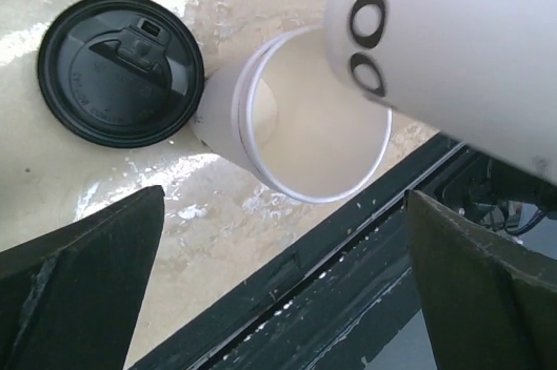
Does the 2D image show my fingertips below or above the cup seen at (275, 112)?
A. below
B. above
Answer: A.
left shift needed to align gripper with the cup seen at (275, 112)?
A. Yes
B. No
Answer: A.
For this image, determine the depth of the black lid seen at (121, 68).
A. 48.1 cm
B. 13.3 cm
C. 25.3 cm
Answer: C.
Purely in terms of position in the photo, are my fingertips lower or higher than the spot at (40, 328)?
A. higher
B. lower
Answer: A.
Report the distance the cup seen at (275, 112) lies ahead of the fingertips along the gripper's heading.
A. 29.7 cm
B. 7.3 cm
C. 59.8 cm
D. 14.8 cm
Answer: D.
